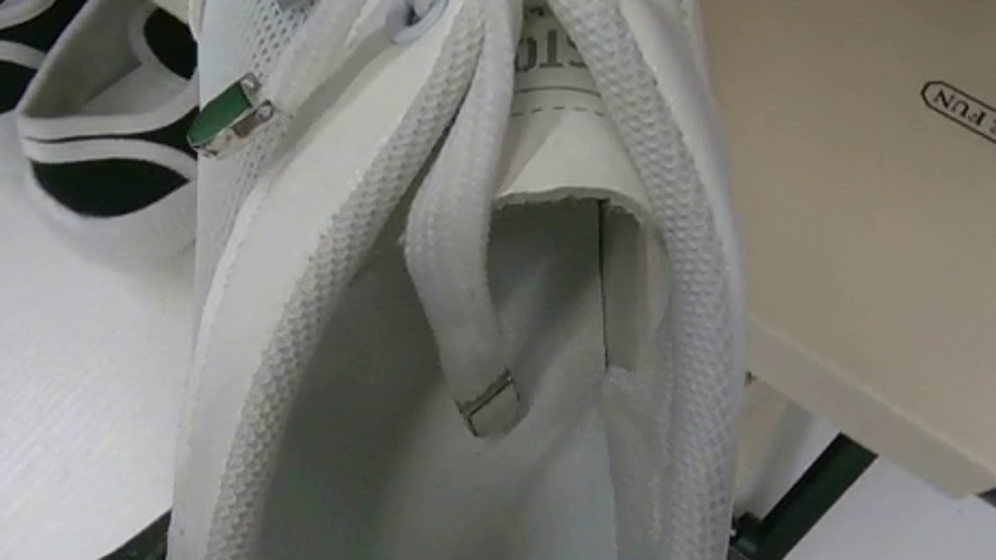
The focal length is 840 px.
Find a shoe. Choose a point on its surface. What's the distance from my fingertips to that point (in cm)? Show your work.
Where the fingertips would meet: at (438, 505), depth ≈ 14.9 cm
Shoe: at (447, 543), depth ≈ 11.6 cm
Forward = object depth − fingertip depth = 11.6 − 14.9 = -3.3 cm
Right of the fingertips ≈ 0.2 cm
Down from the fingertips ≈ 0.1 cm
Straight-line distance = √(forward² + right² + down²) = √((-3.3)² + 0.2² + 0.1²) = 3.3 cm
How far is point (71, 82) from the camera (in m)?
0.352
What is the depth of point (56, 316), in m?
0.429
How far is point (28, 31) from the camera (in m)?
0.360
